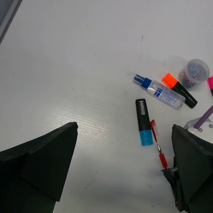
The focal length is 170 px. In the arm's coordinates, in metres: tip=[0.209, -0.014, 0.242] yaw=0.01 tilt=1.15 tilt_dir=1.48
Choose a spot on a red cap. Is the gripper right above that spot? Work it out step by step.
Red cap: at (153, 129)
Spot straight below the gripper: (103, 142)
Error right in the image ≈ 0.114 m
Error up in the image ≈ 0.032 m
Image right, in the arm's axes = (cos(yaw), sin(yaw)) = (cos(0.01), sin(0.01)) = (1.000, 0.010)
Image up, in the arm's axes = (-sin(yaw), cos(yaw)) = (-0.010, 1.000)
Move = error right × image right + error up × image up = 0.114 × (1.000, 0.010) + 0.032 × (-0.010, 1.000) = (0.114, 0.033) m
Target = tip + move = (0.209, -0.014) + (0.114, 0.033) = (0.323, 0.019) m
Length of the move = √(0.114² + 0.033²) = 0.119 m
Lined up (within 0.02 m)? 0.119 ≥ 0.02, so no
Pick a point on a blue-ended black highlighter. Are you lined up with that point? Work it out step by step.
Blue-ended black highlighter: at (143, 122)
Spot straight below the gripper: (103, 142)
Error right in the image ≈ 0.085 m
Error up in the image ≈ 0.046 m
Image right, in the arm's axes = (cos(yaw), sin(yaw)) = (cos(0.01), sin(0.01)) = (1.000, 0.010)
Image up, in the arm's axes = (-sin(yaw), cos(yaw)) = (-0.010, 1.000)
Move = error right × image right + error up × image up = 0.085 × (1.000, 0.010) + 0.046 × (-0.010, 1.000) = (0.085, 0.047) m
Target = tip + move = (0.209, -0.014) + (0.085, 0.047) = (0.294, 0.033) m
Length of the move = √(0.085² + 0.047²) = 0.097 m
Lined up (within 0.02 m)? 0.097 ≥ 0.02, so no
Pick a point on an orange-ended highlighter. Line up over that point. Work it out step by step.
Orange-ended highlighter: at (179, 88)
Spot straight below the gripper: (103, 142)
Error right in the image ≈ 0.175 m
Error up in the image ≈ 0.131 m
Image right, in the arm's axes = (cos(yaw), sin(yaw)) = (cos(0.01), sin(0.01)) = (1.000, 0.010)
Image up, in the arm's axes = (-sin(yaw), cos(yaw)) = (-0.010, 1.000)
Move = error right × image right + error up × image up = 0.175 × (1.000, 0.010) + 0.131 × (-0.010, 1.000) = (0.174, 0.133) m
Target = tip + move = (0.209, -0.014) + (0.174, 0.133) = (0.383, 0.119) m
Length of the move = √(0.174² + 0.133²) = 0.219 m
Lined up before moving (within 0.02 m)? 0.219 ≥ 0.02, so no
